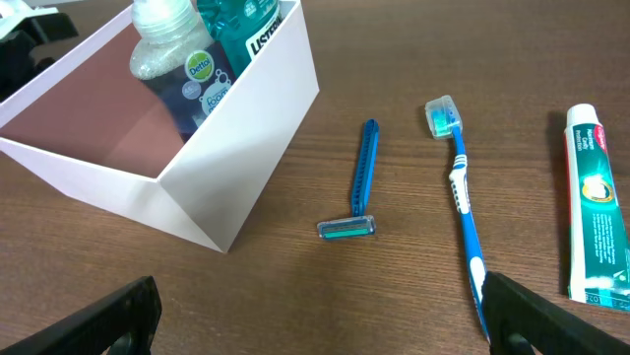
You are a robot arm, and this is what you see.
Which way would a fan aimed from the blue mouthwash bottle at <241, 21> at the toothpaste tube push the air, right or left as seen by the camera? -> right
Of the blue mouthwash bottle at <241, 21> or the toothpaste tube, which would a left-moving sweep hit last? -> the blue mouthwash bottle
